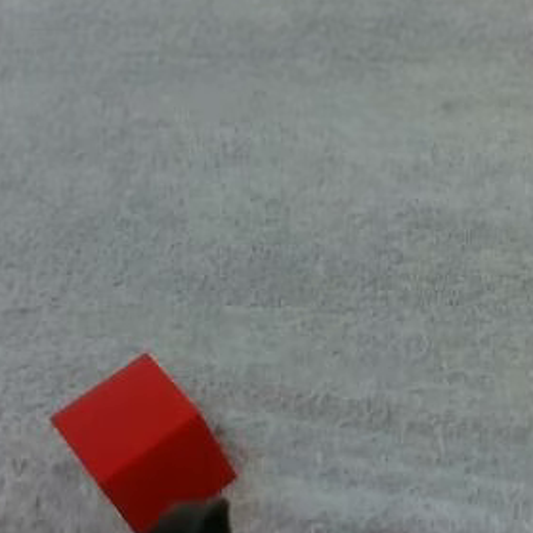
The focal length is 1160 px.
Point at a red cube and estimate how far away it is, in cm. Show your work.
Location: (142, 436)
Edge pixels: (97, 482), (197, 408)
Span in pixels = sqrt((197 - 97)^2 + (482 - 408)^2) = 124 px
Actual span: about 3.8 cm
Depth = focal length * actual span / span in pixels = 1160 * 3.8 / 124 = 35.5 cm
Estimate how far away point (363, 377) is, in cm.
42.9
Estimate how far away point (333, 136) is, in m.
0.531
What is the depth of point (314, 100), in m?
0.554
